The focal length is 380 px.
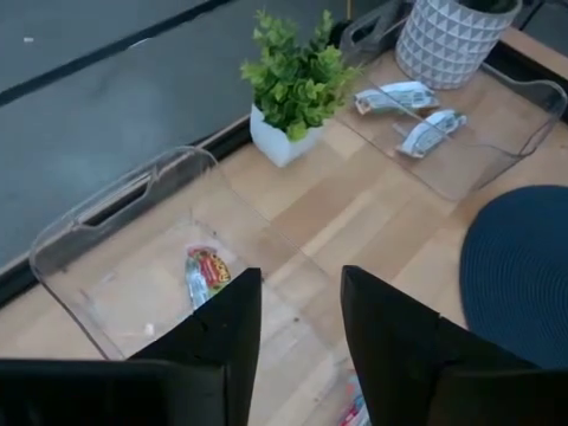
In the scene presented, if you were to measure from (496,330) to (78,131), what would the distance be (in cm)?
153.9

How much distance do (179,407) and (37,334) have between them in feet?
1.222

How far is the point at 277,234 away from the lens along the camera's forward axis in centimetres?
43.7

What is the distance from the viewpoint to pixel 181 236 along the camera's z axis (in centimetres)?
41.2

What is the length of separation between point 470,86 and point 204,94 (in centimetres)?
128.3

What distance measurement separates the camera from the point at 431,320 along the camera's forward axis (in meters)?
0.073

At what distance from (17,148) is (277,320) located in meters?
1.444

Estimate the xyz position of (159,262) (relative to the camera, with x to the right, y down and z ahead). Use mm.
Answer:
(-131, 51, 391)

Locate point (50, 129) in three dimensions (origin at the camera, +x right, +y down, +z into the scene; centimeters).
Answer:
(-92.3, -33.0, 144.0)

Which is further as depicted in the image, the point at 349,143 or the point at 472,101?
the point at 472,101

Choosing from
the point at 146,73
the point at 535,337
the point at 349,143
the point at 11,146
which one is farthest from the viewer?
the point at 146,73

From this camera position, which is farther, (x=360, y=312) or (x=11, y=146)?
(x=11, y=146)

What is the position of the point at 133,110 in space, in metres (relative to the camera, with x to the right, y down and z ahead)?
(-0.638, -0.433, 1.574)

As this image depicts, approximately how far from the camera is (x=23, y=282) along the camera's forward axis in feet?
1.114

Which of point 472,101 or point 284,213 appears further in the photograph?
point 472,101

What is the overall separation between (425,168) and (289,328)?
28.9 cm

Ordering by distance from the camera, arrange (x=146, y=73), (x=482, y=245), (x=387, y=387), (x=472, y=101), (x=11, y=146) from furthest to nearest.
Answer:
1. (x=146, y=73)
2. (x=11, y=146)
3. (x=472, y=101)
4. (x=482, y=245)
5. (x=387, y=387)

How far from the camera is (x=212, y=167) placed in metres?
0.468

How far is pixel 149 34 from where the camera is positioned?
183.8 centimetres

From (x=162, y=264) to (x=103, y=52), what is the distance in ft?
5.548

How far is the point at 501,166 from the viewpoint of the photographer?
482 millimetres

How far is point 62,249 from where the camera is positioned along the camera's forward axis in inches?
13.31

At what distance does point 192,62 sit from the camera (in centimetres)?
180.0
